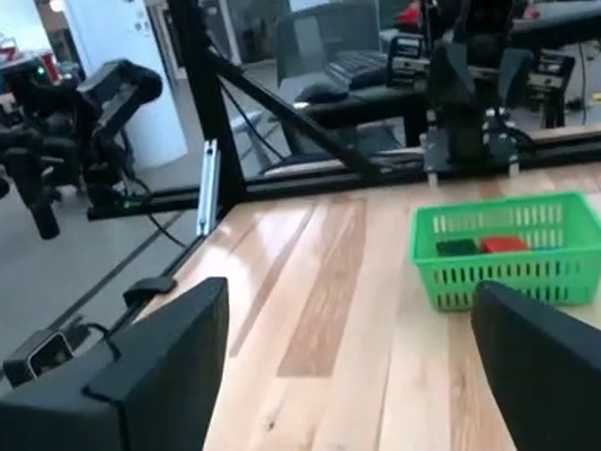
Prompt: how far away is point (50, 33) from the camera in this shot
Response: about 496.0 centimetres

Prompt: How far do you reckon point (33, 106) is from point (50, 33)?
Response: about 500.7 centimetres

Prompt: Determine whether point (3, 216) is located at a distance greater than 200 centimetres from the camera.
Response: yes

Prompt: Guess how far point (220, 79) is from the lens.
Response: about 73.4 centimetres

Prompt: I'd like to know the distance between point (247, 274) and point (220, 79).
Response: about 31.4 centimetres

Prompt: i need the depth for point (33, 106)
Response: about 73.4 centimetres

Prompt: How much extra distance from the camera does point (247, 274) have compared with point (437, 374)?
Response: about 20.9 centimetres

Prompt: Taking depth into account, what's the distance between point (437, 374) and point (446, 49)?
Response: about 30.0 centimetres

